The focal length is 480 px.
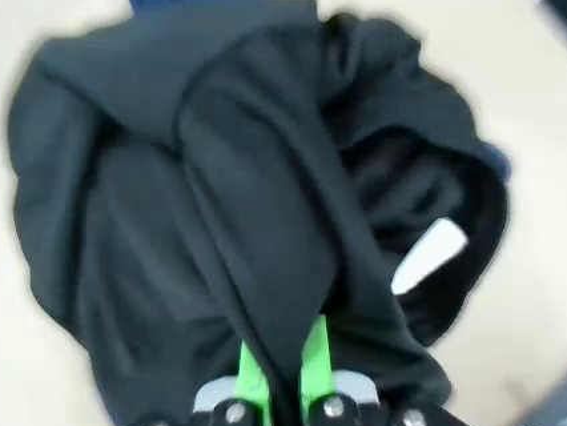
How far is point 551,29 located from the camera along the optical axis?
0.965 feet

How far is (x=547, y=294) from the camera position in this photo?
12.22 inches

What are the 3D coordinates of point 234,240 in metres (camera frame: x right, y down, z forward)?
(-0.013, 0.007, 0.131)

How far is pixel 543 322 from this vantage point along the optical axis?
312 mm

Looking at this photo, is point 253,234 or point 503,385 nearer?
point 253,234

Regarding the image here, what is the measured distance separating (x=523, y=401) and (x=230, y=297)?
29.8cm

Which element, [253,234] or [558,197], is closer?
[253,234]

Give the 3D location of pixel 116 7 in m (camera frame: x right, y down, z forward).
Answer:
(-0.115, -0.143, 0.301)

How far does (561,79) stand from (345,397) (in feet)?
0.983

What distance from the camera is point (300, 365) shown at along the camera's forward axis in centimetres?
12.2

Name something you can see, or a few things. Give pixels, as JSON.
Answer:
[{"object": "black garment", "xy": [208, 205]}, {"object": "small white label", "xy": [430, 252]}]

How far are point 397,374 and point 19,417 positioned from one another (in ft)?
1.076

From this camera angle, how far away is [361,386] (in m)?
0.110

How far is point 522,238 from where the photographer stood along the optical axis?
30.8cm

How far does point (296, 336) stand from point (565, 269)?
27.3cm

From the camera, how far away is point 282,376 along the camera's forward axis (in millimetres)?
121

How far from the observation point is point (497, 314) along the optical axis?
0.313 m
